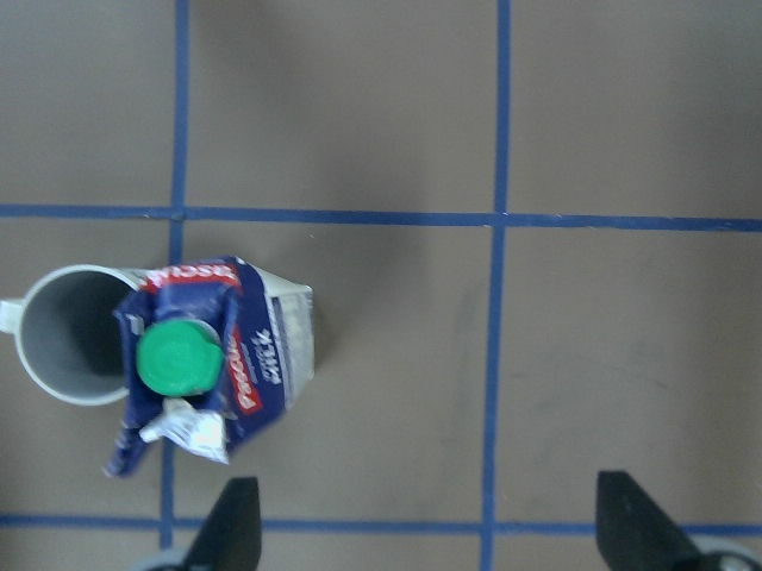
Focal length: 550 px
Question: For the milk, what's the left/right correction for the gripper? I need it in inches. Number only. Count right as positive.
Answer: -3.2

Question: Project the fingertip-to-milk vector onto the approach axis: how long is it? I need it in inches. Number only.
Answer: 2.6

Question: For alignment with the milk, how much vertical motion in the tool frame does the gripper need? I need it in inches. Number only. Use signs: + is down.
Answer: -0.8

